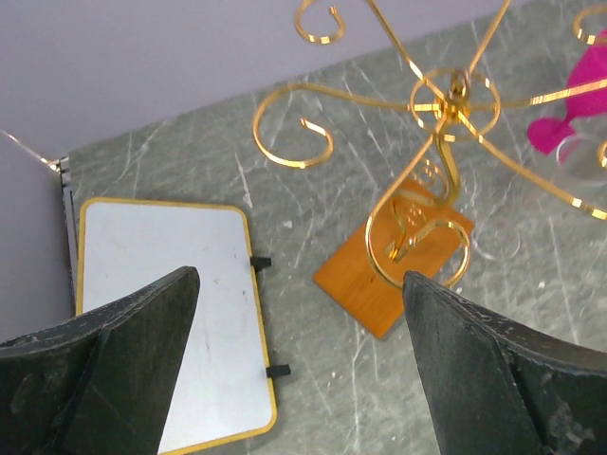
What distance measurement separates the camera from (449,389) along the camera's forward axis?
0.104 metres

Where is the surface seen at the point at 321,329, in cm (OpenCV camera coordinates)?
(2.5, 13.4, 50.2)

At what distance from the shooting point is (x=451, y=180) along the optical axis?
29.5 centimetres

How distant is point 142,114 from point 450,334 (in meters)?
0.651

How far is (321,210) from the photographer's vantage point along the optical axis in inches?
22.31

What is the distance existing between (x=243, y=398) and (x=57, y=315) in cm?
31.0

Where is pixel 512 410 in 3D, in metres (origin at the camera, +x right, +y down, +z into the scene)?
(0.042, 0.036, 0.074)

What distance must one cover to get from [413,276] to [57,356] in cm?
11.3

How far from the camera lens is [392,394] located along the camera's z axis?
1.527 feet

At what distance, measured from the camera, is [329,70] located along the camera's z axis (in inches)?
26.26

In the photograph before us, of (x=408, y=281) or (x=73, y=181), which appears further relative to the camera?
(x=73, y=181)

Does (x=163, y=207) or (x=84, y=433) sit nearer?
(x=84, y=433)

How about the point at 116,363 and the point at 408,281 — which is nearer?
the point at 116,363

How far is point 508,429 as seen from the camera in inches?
2.97

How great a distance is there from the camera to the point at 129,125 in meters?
0.641

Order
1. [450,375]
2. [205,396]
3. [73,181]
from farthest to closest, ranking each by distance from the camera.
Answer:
[73,181] → [205,396] → [450,375]

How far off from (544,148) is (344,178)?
12.50 inches

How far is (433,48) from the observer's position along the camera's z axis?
2.194 feet

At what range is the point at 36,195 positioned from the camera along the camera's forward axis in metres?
0.584

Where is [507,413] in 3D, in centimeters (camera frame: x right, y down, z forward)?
(4.2, 3.8, 7.5)

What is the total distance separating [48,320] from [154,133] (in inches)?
13.28

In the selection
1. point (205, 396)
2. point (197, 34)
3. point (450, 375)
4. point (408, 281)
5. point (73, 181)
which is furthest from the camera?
point (73, 181)

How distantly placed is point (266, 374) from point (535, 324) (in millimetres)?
355
